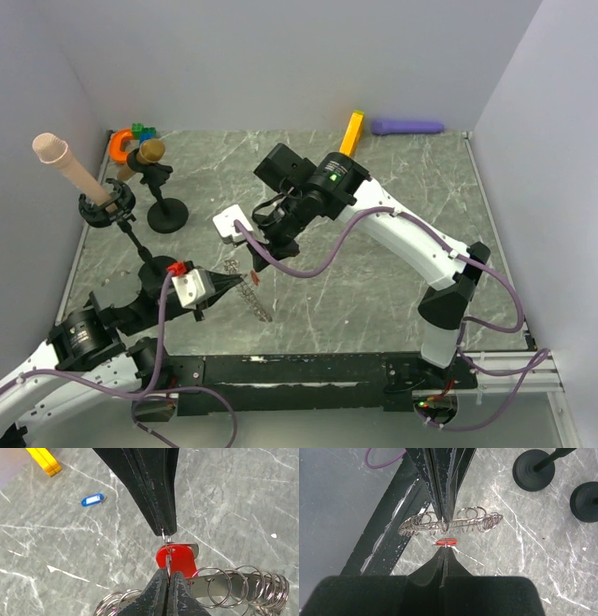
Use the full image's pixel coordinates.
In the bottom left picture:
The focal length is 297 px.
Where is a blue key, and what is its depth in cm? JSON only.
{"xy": [91, 501], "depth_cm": 60.0}
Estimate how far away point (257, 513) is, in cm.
49.6
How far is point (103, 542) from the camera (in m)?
0.536
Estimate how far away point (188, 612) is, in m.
0.091
